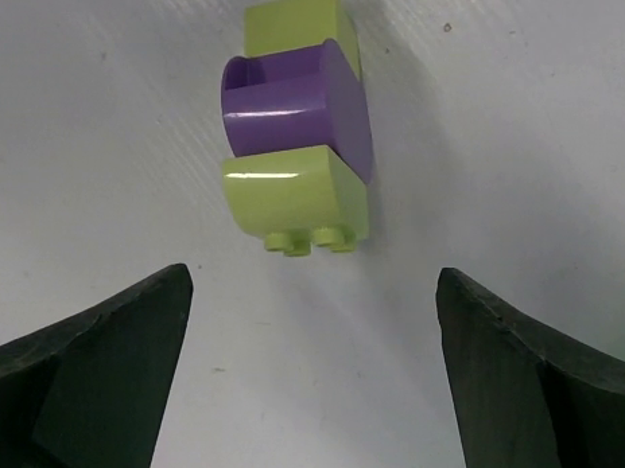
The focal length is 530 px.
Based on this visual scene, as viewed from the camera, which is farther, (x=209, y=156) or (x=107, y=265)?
(x=107, y=265)

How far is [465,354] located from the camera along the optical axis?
0.115 meters

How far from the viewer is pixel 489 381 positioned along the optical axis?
9.8 centimetres

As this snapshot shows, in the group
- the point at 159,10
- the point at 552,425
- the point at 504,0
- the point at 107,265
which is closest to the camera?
the point at 552,425

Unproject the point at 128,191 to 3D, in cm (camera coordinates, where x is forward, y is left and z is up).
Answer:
(23.5, 8.1, 1.9)

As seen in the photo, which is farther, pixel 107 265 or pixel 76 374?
pixel 107 265

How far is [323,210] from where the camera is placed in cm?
14.5

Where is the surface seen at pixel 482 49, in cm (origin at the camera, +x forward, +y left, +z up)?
(17.9, -5.9, 6.4)

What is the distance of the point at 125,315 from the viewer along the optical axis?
107 mm

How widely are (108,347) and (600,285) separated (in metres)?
0.170

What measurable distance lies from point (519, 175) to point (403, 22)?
69 mm

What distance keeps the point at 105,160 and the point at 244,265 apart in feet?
0.253

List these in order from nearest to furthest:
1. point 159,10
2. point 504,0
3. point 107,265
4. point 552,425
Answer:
point 552,425 → point 504,0 → point 159,10 → point 107,265

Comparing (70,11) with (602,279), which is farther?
(70,11)

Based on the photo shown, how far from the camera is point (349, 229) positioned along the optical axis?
15.7 centimetres

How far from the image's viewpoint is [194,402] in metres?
0.258

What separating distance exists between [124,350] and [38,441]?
0.030 meters

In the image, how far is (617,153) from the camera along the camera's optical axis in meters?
0.177

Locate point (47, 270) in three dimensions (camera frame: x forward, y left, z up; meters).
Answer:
(0.260, 0.128, -0.018)

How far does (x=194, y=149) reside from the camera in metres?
0.220

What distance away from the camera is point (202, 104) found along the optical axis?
21.4 centimetres

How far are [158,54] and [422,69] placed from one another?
10.6 centimetres

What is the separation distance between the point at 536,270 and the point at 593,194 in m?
0.034
